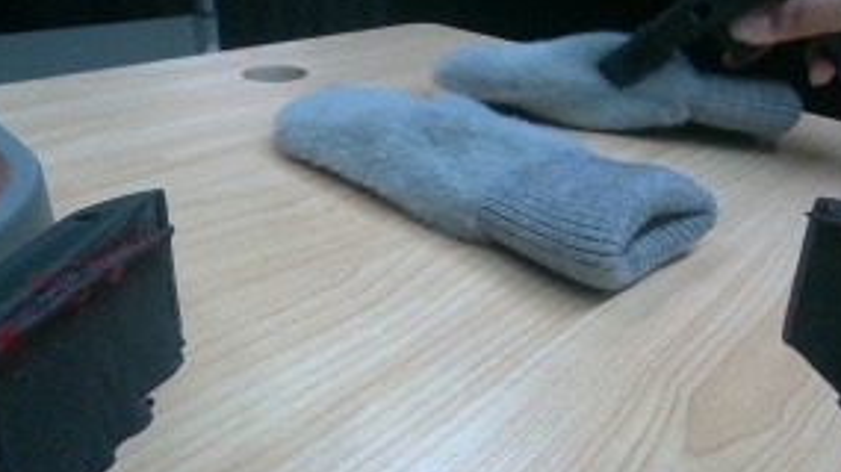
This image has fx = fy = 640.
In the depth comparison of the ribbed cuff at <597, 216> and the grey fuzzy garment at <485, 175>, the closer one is the ribbed cuff.
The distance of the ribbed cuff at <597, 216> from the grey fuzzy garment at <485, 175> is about six centimetres.
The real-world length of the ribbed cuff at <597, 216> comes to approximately nine centimetres.
